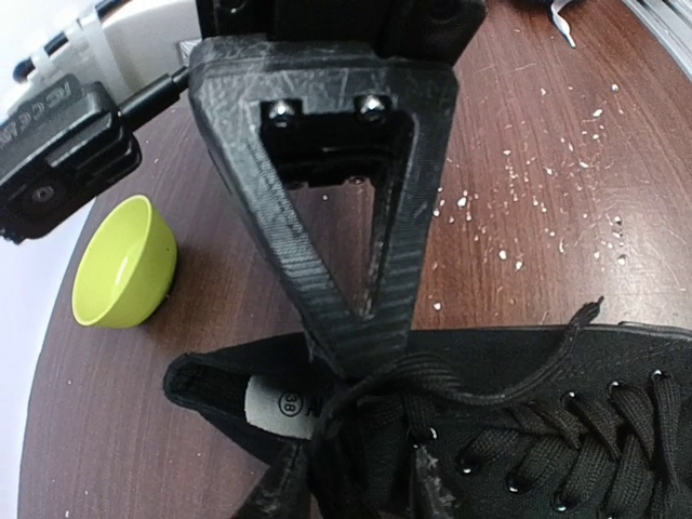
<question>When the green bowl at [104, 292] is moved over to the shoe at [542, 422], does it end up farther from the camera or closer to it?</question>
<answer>Closer.</answer>
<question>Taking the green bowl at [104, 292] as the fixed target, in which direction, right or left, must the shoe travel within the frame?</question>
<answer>Left.</answer>
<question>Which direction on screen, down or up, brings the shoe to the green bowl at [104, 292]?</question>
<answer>Up.</answer>
